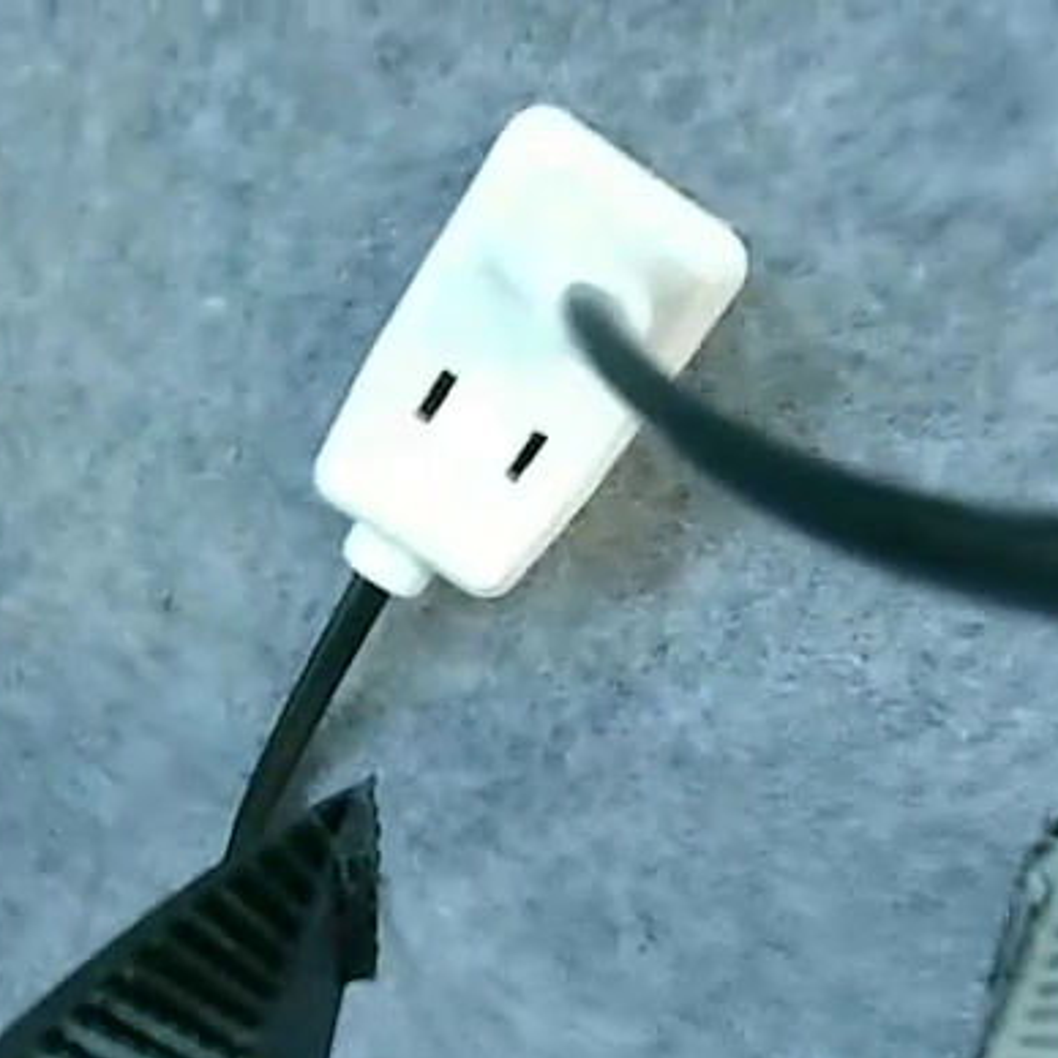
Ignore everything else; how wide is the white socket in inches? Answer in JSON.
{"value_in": 1.3}

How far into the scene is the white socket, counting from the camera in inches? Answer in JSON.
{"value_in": 5.8}

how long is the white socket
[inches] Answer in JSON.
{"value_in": 2.4}

